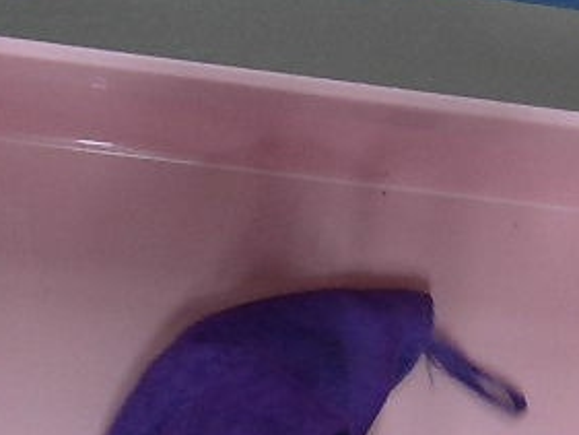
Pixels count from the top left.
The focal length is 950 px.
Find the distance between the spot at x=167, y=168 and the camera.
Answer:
32.8 centimetres or so.
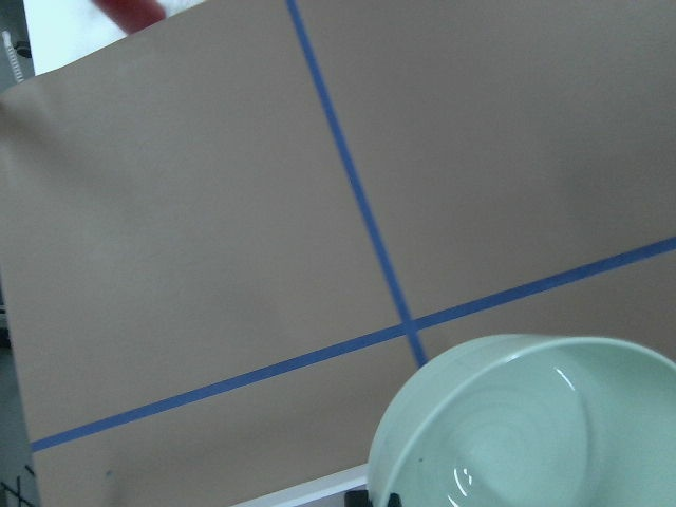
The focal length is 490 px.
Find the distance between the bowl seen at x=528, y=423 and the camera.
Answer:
20.6 centimetres or so.
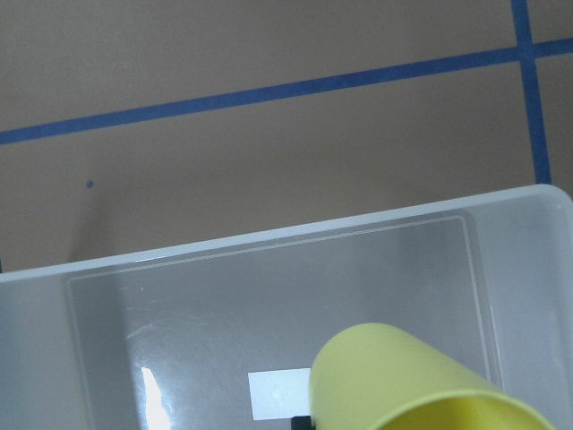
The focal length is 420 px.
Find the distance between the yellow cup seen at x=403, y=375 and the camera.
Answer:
14.9 centimetres or so.
